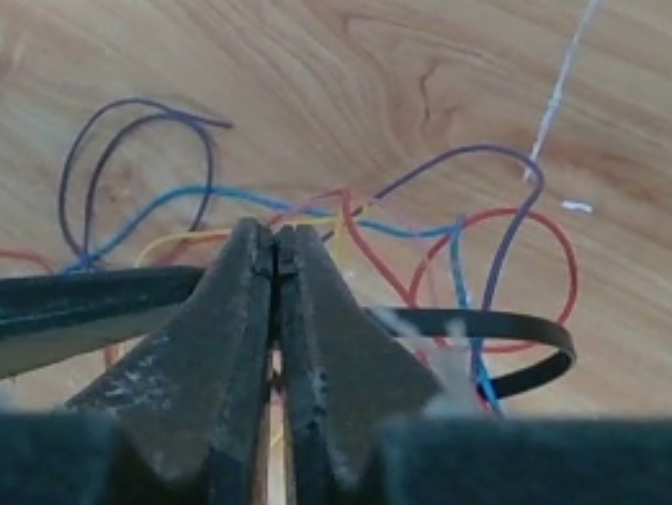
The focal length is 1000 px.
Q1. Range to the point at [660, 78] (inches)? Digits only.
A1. 12.7

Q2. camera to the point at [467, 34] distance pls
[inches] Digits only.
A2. 13.8

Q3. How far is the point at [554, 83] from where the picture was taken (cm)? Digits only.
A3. 33.5

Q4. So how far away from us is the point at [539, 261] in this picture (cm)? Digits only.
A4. 33.0

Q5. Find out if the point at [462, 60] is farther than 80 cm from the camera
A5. no

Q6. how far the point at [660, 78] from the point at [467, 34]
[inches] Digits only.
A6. 2.7

